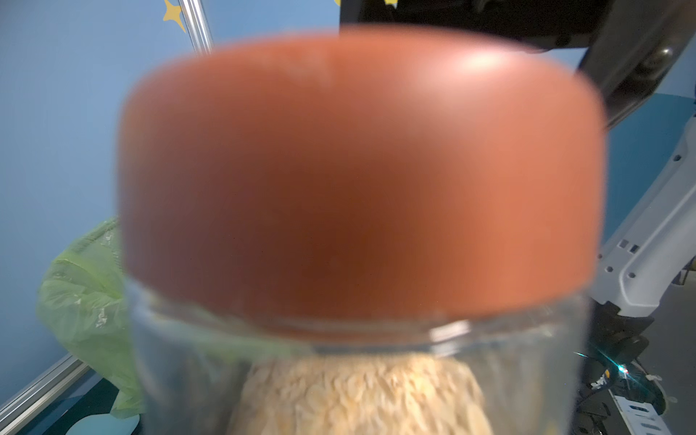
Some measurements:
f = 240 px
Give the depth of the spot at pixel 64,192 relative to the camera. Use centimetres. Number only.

38.5

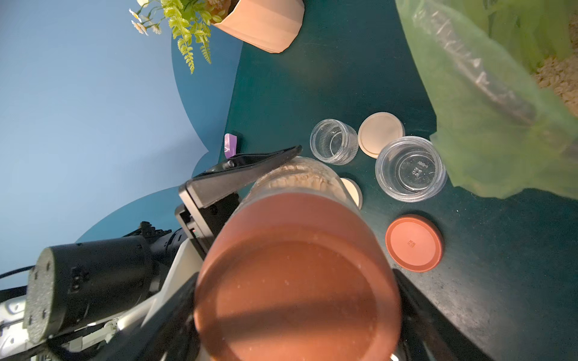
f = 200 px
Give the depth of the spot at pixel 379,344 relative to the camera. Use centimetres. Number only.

6.7

